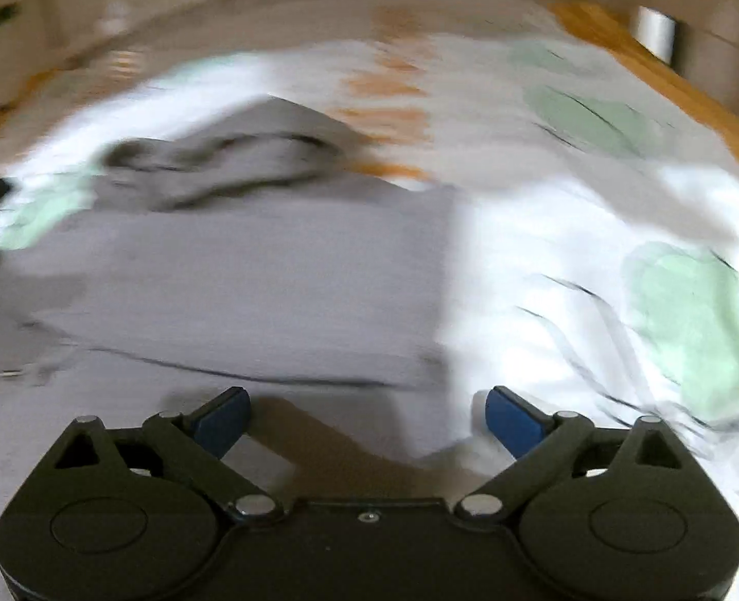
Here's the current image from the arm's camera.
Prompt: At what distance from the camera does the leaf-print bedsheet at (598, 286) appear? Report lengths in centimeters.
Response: 17.1 centimeters

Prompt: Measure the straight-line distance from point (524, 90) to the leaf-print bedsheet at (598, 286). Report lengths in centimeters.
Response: 31.5 centimeters

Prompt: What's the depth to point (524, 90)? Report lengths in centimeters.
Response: 37.1 centimeters

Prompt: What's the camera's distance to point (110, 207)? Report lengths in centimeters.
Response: 28.7 centimeters

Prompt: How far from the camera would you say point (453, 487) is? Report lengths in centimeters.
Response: 12.3 centimeters

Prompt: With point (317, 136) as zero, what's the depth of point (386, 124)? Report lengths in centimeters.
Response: 7.7 centimeters

